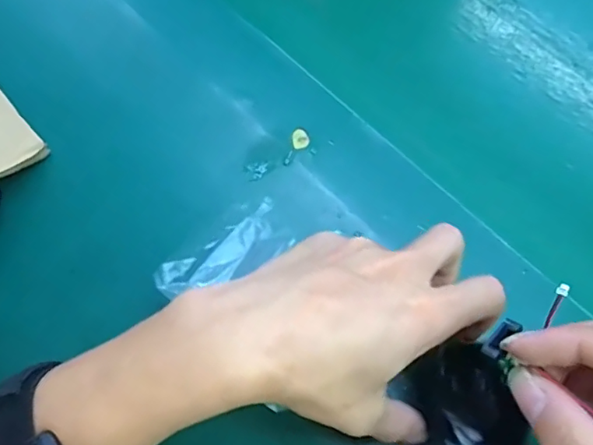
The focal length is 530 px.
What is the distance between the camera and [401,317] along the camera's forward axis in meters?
0.226

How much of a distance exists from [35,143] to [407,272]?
23.2cm

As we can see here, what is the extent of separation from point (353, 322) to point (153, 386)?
0.271 ft

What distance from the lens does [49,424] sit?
212mm

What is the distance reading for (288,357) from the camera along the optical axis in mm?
209

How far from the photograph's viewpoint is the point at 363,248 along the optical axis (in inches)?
9.79

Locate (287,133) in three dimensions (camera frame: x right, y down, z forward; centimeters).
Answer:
(-0.6, -5.6, 33.8)

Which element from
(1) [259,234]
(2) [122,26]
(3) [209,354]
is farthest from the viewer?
(2) [122,26]

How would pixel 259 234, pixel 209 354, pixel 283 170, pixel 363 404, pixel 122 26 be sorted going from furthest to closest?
pixel 122 26 > pixel 283 170 > pixel 259 234 > pixel 363 404 > pixel 209 354

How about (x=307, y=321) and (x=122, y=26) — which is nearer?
(x=307, y=321)

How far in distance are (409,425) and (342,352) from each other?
75 millimetres

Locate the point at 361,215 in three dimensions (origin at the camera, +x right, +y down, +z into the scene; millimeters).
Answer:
(39, -4, 323)

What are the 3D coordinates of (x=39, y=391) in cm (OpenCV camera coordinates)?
(-10.9, 7.2, 22.4)

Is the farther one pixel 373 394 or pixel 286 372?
pixel 373 394

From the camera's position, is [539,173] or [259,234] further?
[539,173]

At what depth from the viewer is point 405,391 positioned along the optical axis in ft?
0.961

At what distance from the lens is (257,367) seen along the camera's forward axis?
20.6 centimetres

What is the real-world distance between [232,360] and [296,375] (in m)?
0.026

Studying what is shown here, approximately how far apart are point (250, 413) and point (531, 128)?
0.265 meters

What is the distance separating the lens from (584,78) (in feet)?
1.218

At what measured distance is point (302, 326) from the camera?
0.212 meters

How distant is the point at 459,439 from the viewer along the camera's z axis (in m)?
0.283

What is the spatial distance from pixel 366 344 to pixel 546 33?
28.9cm
